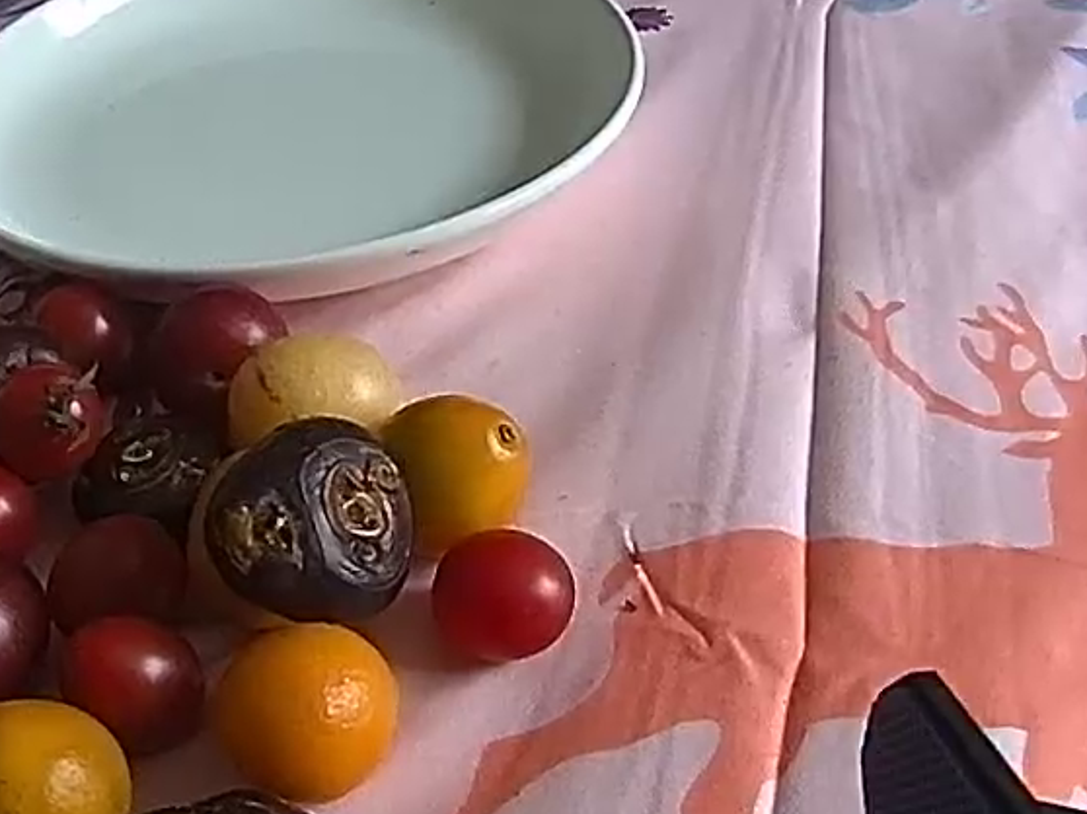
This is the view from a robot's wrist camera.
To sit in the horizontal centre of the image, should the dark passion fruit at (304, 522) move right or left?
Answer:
Right.
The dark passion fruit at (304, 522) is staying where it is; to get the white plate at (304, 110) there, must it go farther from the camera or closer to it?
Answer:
Closer.
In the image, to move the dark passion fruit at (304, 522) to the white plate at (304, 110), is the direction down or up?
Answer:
Up.
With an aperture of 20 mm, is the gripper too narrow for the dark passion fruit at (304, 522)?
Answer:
Yes.
